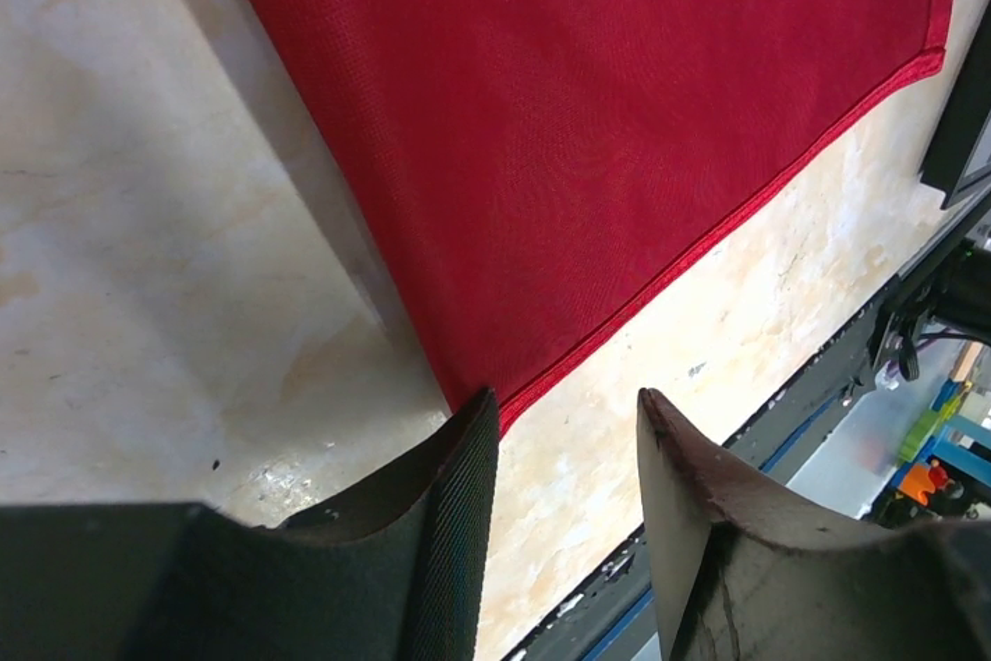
Question: How far do the arm's fingertips sit from the red cloth seen at column 563, row 131? Reply in plain English.
Answer: The gap between the jaw tips and the red cloth seen at column 563, row 131 is about 6.4 centimeters.

